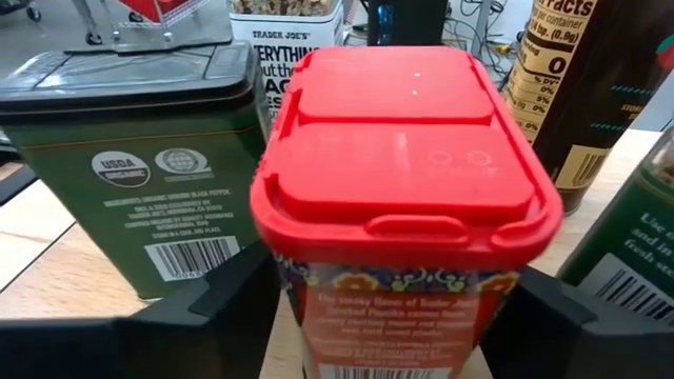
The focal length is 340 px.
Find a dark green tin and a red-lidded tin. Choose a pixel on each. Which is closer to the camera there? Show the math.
Dark green tin: pixel (138, 167), depth ≈ 8.8 cm
Red-lidded tin: pixel (395, 180), depth ≈ 5.1 cm
Compare the depths: 5.1 < 8.8
Answer: red-lidded tin
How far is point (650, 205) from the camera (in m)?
0.066
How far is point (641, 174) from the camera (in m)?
0.067
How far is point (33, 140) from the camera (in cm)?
7.9
